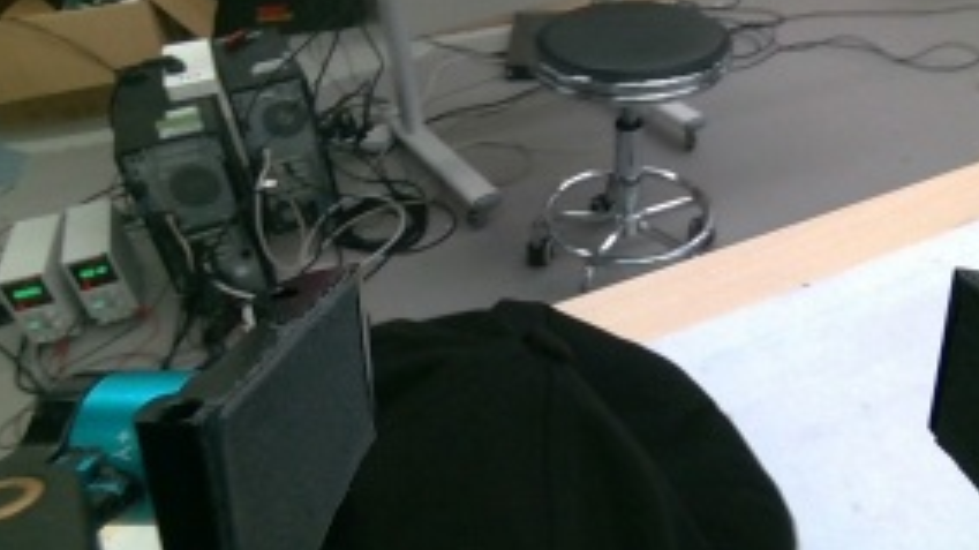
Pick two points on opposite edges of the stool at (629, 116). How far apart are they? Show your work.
Real size: about 47.1 cm
Endpoints: (622, 263), (635, 0)
Apparent size = sqrt((635 - 622)^2 + (263 - 0)^2) = 263 px
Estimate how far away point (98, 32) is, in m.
1.91
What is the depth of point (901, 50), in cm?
228.6
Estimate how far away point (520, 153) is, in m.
1.83
